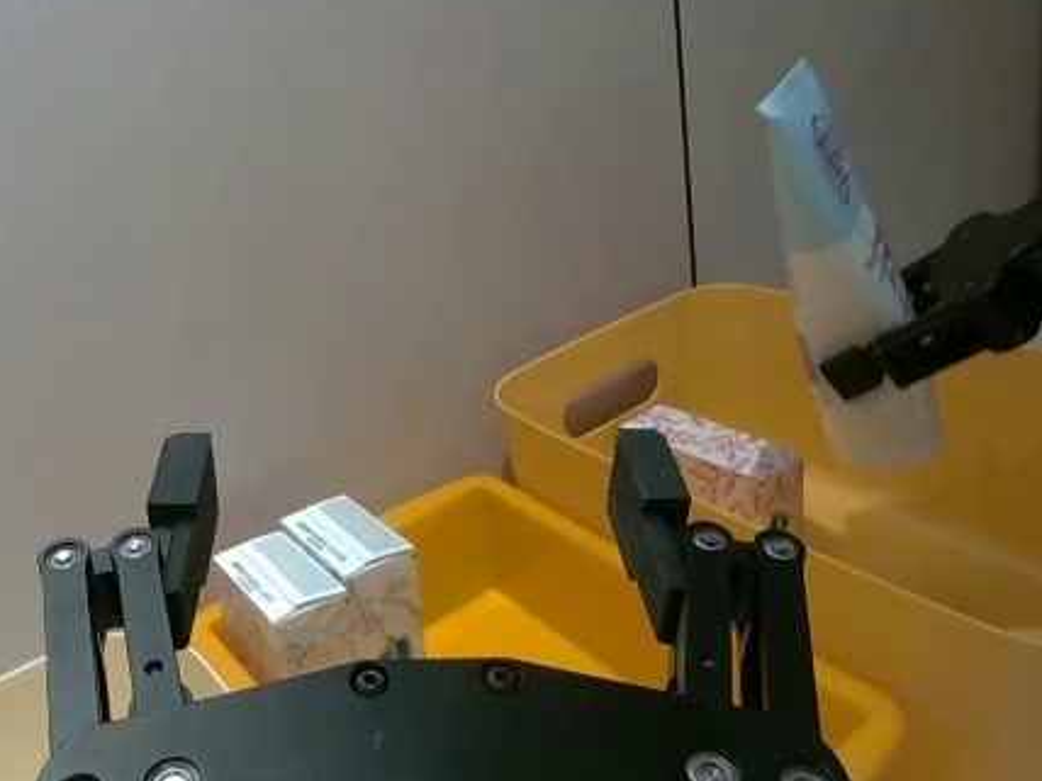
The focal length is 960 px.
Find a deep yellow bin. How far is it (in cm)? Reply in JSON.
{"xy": [987, 580], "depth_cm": 48.8}
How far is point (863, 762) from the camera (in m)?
0.312
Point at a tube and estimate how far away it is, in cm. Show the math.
Pixel: (848, 283)
Endpoints: (790, 75), (893, 465)
Span in pixels = √((893 - 790)² + (465 - 75)²) = 403 px
Physical span ≈ 17.2 cm
Depth = focal length · physical span / span in pixels = 960 · 17.2 / 403 = 41.0 cm
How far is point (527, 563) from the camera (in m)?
0.495
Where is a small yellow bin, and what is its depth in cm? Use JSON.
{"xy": [522, 585], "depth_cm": 50.6}
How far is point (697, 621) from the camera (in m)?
0.146
